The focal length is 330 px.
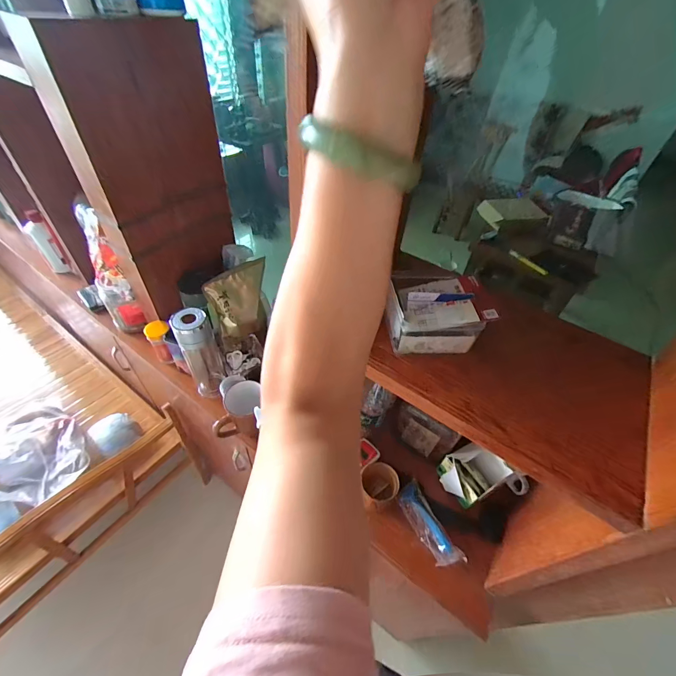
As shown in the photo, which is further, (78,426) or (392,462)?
(78,426)

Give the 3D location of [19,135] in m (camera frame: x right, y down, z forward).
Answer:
(-0.786, -0.500, 0.817)

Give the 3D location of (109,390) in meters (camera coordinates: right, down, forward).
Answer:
(-0.850, 0.197, 1.235)

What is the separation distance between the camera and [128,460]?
3.042ft

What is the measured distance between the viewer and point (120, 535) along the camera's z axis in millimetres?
1012

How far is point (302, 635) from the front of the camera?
0.128 meters

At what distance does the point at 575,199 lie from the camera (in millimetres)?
1872

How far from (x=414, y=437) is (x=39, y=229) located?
119.7 centimetres

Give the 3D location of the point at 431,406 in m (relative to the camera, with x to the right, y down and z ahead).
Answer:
(0.108, 0.079, 0.383)

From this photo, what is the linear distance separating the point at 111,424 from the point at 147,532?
0.395m

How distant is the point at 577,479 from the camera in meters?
0.331

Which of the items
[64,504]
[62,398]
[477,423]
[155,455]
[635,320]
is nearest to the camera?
[477,423]

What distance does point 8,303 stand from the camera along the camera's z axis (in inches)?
73.84

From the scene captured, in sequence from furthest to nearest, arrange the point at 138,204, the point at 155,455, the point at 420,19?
the point at 155,455 > the point at 138,204 > the point at 420,19

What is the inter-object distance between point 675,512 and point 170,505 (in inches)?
52.88

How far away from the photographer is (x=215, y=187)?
77.7 centimetres

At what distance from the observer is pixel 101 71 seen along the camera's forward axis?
523mm

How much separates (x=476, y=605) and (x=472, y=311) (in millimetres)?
494

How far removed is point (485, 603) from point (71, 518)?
0.970m

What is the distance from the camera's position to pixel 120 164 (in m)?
0.597

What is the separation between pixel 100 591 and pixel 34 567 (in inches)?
12.06

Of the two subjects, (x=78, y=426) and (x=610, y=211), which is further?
(x=610, y=211)
